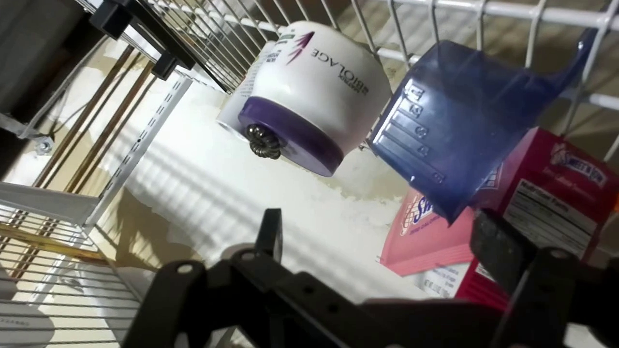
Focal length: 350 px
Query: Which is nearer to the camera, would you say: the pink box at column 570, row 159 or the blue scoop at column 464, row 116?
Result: The nearer one is the blue scoop.
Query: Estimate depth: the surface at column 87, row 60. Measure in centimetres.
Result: The surface at column 87, row 60 sits about 101.8 centimetres away.
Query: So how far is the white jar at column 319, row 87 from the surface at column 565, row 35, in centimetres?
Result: Just about 38.6 centimetres.
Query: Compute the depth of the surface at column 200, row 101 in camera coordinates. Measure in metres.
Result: Its depth is about 0.756 metres.
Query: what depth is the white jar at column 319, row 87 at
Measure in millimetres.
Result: Around 246 millimetres.
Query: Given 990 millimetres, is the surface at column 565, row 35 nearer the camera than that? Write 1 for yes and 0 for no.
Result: 1
